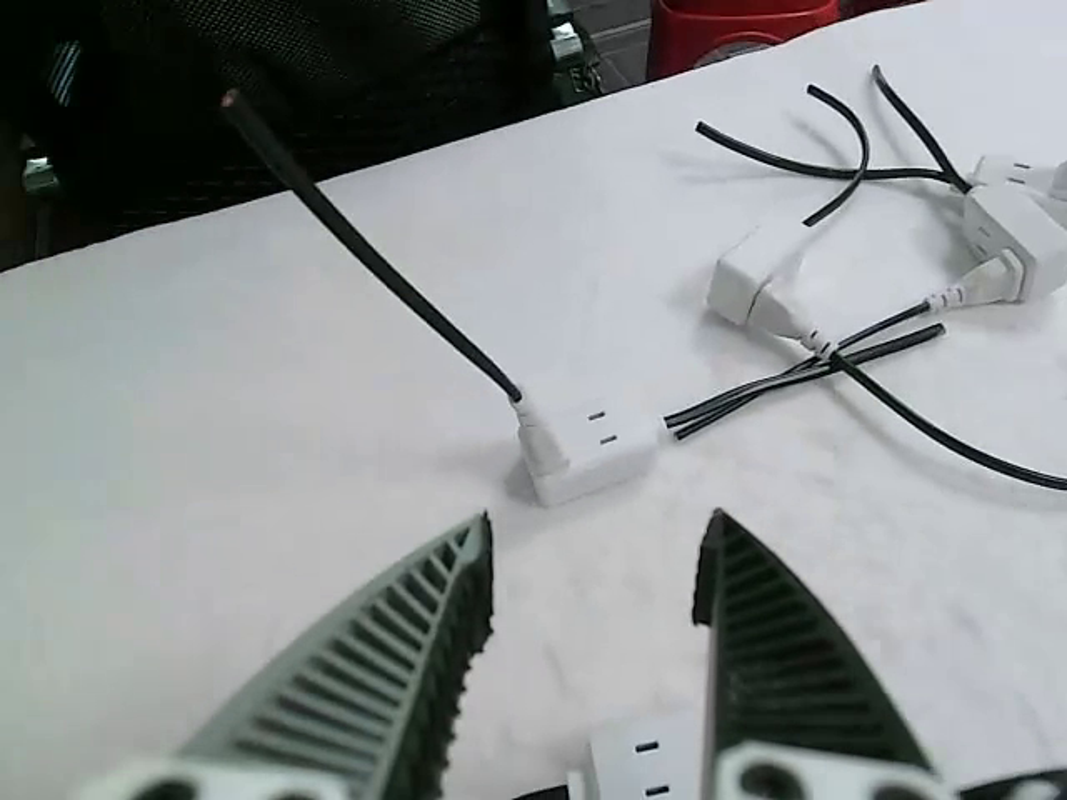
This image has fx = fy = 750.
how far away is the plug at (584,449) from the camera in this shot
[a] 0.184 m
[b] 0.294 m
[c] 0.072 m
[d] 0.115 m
b

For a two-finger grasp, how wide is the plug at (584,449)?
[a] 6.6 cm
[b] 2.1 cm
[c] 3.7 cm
c

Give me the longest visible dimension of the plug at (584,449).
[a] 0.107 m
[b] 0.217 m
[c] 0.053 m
c

